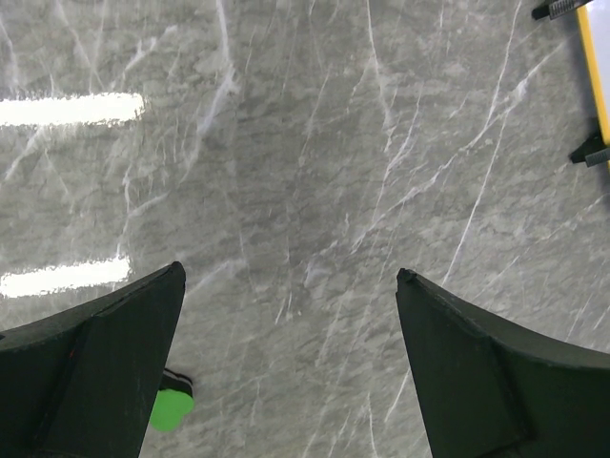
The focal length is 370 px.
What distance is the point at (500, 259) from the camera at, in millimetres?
387 millimetres
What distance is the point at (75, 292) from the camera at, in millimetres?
256 millimetres
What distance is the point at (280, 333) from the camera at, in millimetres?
321 millimetres
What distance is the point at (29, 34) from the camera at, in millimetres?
211 millimetres
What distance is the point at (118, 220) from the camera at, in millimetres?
253 millimetres
